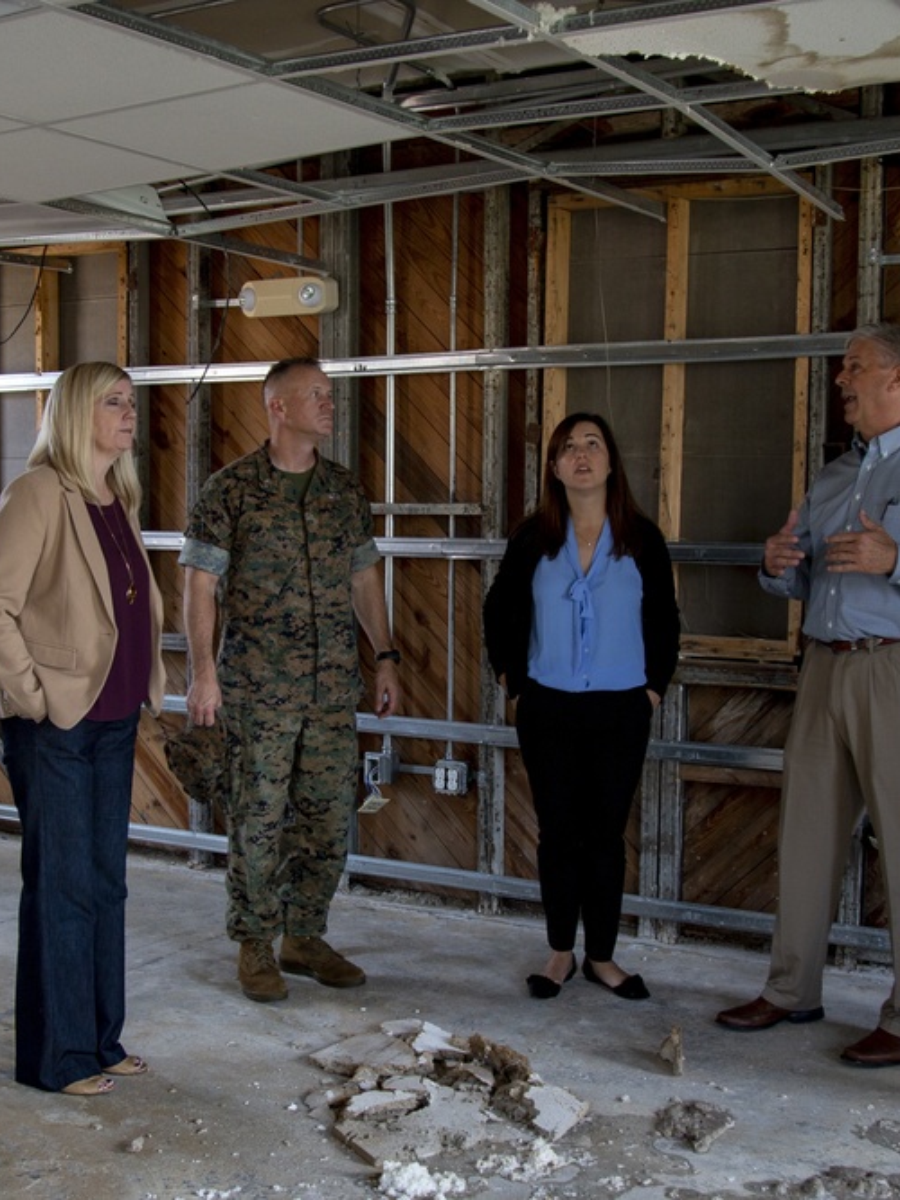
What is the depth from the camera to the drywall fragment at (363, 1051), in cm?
369.3
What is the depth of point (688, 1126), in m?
3.301
